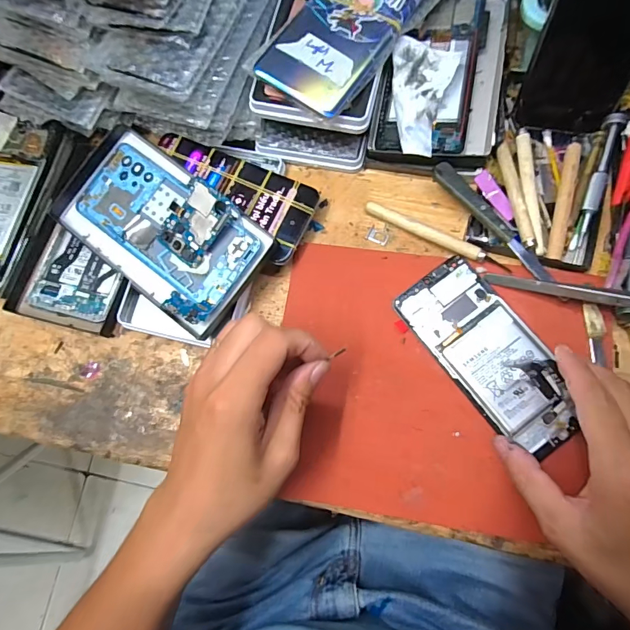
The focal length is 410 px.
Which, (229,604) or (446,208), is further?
(229,604)

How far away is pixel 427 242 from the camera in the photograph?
1.159 ft

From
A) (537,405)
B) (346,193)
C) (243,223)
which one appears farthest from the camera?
(346,193)

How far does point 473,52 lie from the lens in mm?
346

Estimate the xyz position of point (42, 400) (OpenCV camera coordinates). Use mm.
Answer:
(-225, 71, 343)

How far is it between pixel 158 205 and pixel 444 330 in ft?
0.847

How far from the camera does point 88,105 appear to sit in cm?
35.0

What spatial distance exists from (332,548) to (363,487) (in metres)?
0.184

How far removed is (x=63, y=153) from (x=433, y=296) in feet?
1.180

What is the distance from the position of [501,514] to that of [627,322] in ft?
0.571

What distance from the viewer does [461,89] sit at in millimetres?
341

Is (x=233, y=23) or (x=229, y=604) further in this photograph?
(x=229, y=604)

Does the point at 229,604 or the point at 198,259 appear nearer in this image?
the point at 198,259

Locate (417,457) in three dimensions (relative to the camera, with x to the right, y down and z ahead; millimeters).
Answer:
(76, 106, 308)

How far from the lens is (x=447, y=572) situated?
0.432 m

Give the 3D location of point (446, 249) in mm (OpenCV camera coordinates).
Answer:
(110, -55, 346)

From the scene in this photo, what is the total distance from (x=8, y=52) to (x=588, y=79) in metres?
0.581

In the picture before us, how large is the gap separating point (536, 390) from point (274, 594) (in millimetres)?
314

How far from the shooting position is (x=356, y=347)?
0.331m

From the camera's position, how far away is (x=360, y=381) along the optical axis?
0.326 metres

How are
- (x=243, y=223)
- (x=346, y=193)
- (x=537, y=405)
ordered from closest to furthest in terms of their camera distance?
(x=537, y=405) → (x=243, y=223) → (x=346, y=193)

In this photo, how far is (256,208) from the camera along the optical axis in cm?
34.9

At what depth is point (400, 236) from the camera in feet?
1.177
